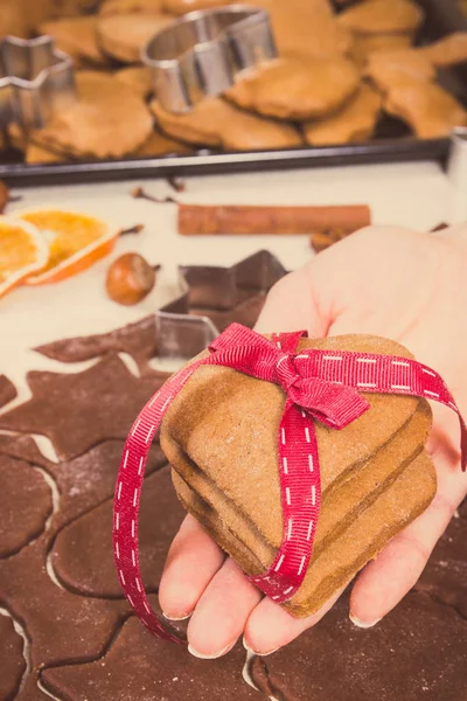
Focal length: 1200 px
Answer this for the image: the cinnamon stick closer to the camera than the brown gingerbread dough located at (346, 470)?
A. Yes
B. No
B.
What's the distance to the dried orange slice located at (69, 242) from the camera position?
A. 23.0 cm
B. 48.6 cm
B.
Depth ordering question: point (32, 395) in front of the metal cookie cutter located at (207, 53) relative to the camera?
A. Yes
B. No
A.
